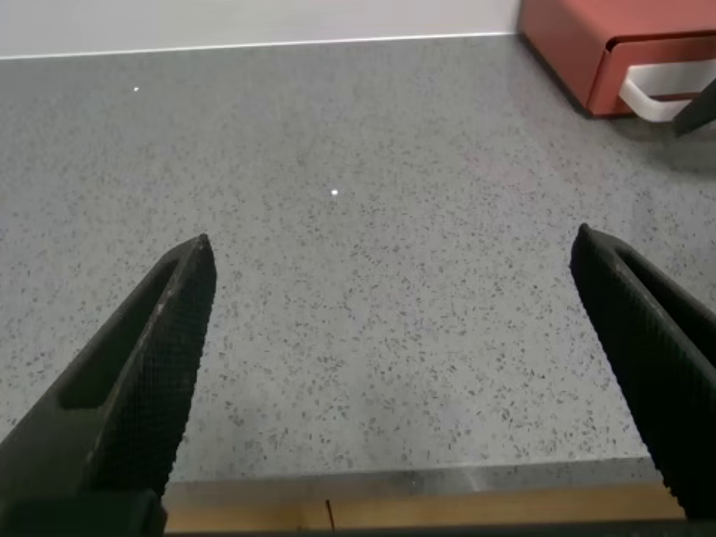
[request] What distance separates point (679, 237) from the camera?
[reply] 36.4 cm
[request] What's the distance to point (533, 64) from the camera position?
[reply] 57.1 cm
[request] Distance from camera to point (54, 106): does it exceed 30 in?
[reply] nope
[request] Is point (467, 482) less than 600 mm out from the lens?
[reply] yep
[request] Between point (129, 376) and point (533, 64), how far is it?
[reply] 61.0 cm
